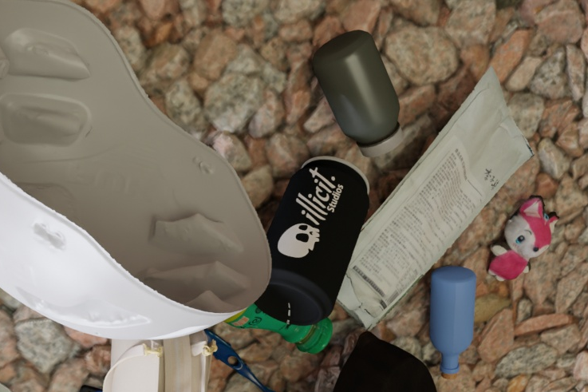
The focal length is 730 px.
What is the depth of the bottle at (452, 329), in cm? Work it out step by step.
Edge pixels: (453, 265), (451, 378)
Real size: about 12.7 cm
Apparent size = sqrt((453 - 451)^2 + (378 - 265)^2) = 113 px
Distance = focal length * real size / apparent size = 730 * 12.7 / 113 = 82.0 cm
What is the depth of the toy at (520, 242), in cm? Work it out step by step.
Edge pixels: (555, 212), (497, 280)
Real size: about 10.1 cm
Apparent size = sqrt((555 - 497)^2 + (280 - 212)^2) = 89 px
Distance = focal length * real size / apparent size = 730 * 10.1 / 89 = 82.8 cm
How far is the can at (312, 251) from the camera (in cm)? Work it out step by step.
Edge pixels: (341, 159), (282, 322)
Real size: about 15.9 cm
Apparent size = sqrt((341 - 282)^2 + (322 - 159)^2) = 173 px
Distance = focal length * real size / apparent size = 730 * 15.9 / 173 = 67.1 cm
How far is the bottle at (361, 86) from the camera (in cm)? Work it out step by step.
Edge pixels: (335, 36), (387, 153)
Real size: about 11.8 cm
Apparent size = sqrt((387 - 335)^2 + (153 - 36)^2) = 128 px
Distance = focal length * real size / apparent size = 730 * 11.8 / 128 = 67.3 cm
